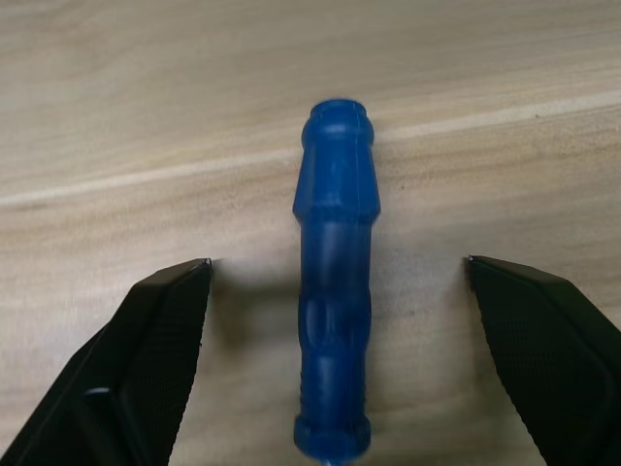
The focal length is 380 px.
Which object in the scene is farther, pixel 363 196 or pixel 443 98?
pixel 443 98

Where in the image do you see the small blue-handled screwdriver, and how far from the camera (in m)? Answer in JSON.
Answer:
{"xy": [335, 311], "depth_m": 0.091}

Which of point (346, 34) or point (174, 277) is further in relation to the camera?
point (346, 34)

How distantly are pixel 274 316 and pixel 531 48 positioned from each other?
0.115 m

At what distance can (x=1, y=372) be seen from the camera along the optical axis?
0.114m

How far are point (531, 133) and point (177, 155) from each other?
0.109m

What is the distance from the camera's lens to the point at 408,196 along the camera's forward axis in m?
0.112

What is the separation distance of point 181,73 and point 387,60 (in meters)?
0.068

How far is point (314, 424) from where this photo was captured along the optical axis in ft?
0.288

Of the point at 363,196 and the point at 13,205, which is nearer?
the point at 363,196

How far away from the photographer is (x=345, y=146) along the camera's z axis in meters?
0.098

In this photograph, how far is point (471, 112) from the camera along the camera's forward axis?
116 millimetres

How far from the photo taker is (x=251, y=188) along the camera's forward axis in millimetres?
116

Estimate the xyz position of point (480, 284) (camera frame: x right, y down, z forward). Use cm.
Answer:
(4.1, 1.2, 9.1)

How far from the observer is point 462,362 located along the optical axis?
0.335 feet

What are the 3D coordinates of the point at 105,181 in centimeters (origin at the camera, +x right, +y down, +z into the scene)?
(-6.6, -1.7, 12.1)

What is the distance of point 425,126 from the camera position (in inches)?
4.58

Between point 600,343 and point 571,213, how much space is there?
0.197ft
